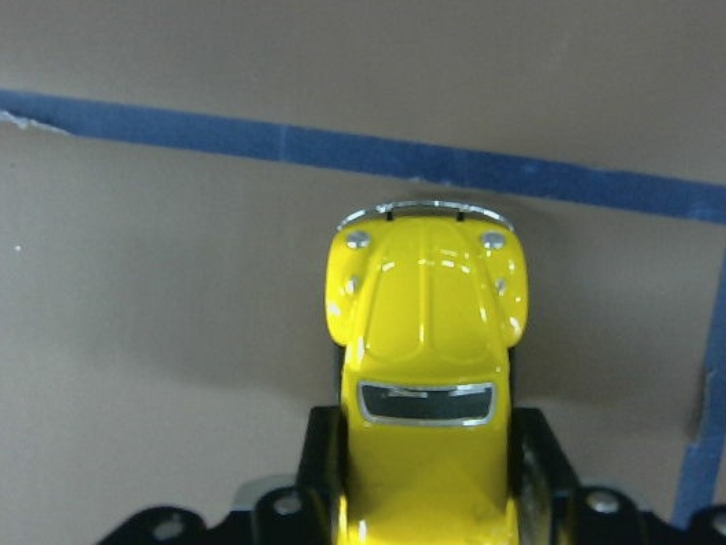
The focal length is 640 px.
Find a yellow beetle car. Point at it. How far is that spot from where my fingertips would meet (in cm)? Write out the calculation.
Where the fingertips would meet: at (424, 445), depth ≈ 16.0 cm
Yellow beetle car: at (428, 275), depth ≈ 14.2 cm
Ahead = object depth - fingertip depth = 14.2 - 16.0 = -1.8 cm
Right of the fingertips ≈ 0.0 cm
Down from the fingertips ≈ -4.5 cm
Total distance = √(ahead² + right² + down²) = √((-1.8)² + 0.0² + (-4.5)²) = 4.8 cm
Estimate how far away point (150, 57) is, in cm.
16.9
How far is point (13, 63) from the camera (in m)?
0.172
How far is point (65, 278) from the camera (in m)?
0.178
